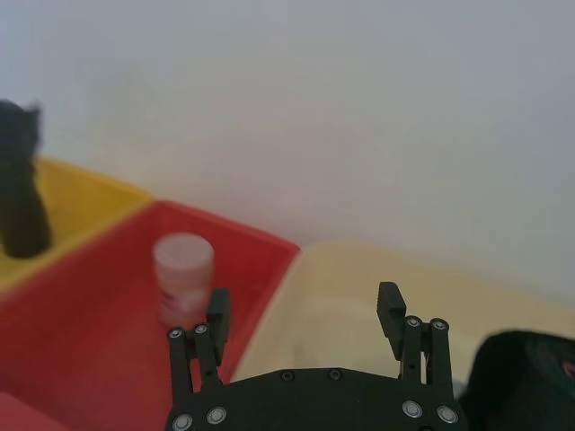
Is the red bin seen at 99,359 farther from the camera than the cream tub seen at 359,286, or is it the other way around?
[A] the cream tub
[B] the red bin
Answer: [A] the cream tub
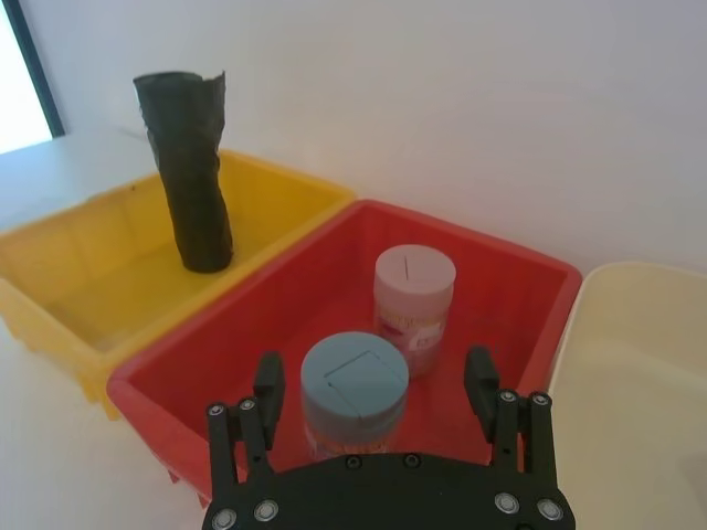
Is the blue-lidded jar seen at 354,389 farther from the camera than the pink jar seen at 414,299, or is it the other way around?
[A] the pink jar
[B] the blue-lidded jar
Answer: [A] the pink jar
